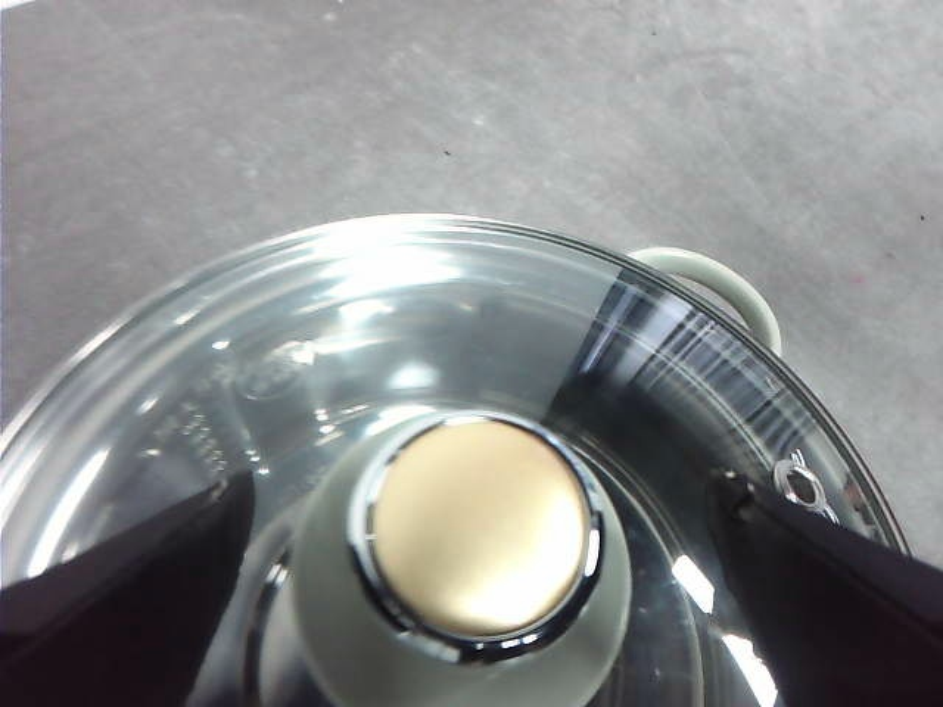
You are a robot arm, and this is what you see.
Q: How far would the fingers have to move in a straight line to touch the lid at pixel (x=332, y=335)?
A: 115mm
